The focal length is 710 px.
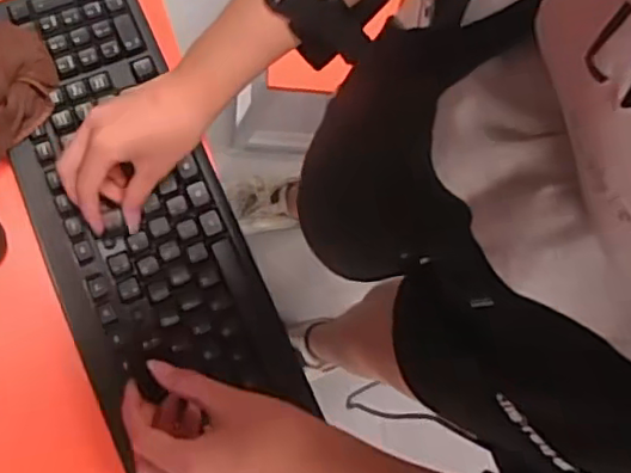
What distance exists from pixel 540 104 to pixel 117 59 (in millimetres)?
318

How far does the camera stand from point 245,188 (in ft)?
4.306

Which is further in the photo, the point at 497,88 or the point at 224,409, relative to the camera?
the point at 224,409

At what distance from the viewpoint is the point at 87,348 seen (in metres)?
0.506

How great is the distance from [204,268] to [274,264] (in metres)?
0.843

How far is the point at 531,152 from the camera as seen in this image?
39.1cm

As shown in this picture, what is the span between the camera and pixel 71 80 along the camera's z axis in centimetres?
52.6

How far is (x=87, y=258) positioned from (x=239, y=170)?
0.806 meters

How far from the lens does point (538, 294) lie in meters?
0.403

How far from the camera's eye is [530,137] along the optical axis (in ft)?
1.282

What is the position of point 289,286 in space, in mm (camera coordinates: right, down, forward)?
(-56, 88, 1385)

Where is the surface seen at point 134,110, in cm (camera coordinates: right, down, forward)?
(-12.0, -8.2, 45.6)

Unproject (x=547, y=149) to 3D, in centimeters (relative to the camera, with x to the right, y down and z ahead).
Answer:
(11.1, -4.6, 38.6)

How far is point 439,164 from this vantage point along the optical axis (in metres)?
0.432

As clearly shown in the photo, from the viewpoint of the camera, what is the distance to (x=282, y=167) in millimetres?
1332

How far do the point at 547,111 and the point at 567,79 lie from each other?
5.5 cm

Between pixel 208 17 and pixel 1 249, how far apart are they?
109.0 centimetres

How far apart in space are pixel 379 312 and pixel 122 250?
1.183 feet

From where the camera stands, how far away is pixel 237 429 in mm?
436
